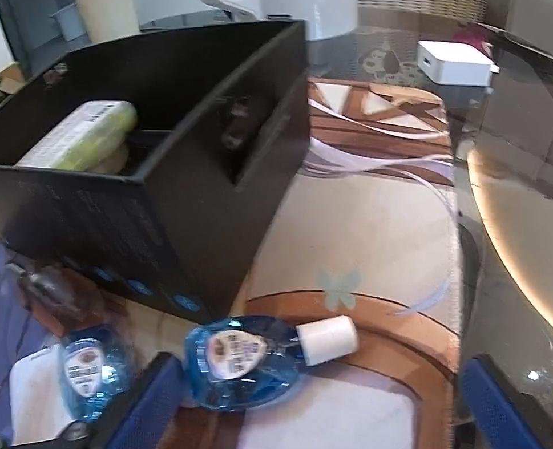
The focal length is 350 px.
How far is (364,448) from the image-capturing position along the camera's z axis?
0.091 m

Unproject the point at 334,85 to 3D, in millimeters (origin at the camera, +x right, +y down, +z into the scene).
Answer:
(40, -104, 244)

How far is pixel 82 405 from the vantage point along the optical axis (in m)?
0.095

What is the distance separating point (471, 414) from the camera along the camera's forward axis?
92 mm

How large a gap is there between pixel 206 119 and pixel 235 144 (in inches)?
0.76

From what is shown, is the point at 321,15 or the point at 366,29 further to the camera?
the point at 366,29

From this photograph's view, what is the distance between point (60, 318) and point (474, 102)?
288mm

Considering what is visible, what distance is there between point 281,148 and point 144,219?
8.1 centimetres

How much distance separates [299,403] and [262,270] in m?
0.056

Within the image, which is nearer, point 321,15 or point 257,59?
point 257,59

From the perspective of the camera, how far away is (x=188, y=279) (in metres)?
0.100

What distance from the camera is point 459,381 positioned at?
0.100 meters

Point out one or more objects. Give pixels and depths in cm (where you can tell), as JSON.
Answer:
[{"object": "white adapter", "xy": [454, 61], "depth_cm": 23.1}, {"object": "white card", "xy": [33, 397]}]

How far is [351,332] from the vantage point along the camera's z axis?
0.106m

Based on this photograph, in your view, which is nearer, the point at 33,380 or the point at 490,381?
the point at 490,381

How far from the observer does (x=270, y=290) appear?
0.135 metres

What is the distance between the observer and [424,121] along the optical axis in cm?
20.3

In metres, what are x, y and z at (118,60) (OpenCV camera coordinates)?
(-0.102, -0.104, 0.188)
